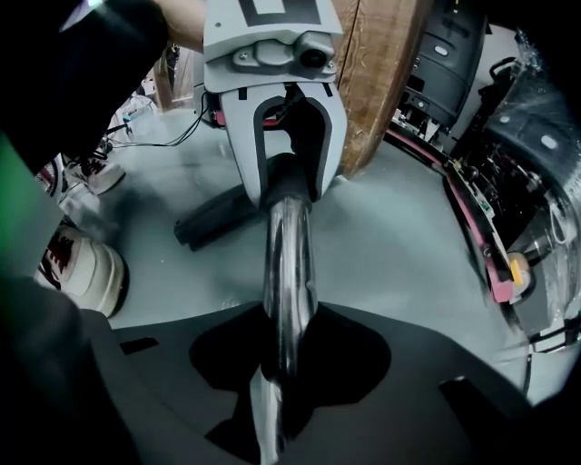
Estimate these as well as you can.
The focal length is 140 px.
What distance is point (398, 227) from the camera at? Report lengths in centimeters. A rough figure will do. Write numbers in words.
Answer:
twenty centimetres
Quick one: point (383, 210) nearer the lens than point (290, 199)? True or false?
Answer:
false
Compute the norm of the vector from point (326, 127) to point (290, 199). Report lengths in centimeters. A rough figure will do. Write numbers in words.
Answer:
seven centimetres
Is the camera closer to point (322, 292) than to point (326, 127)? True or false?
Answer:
false
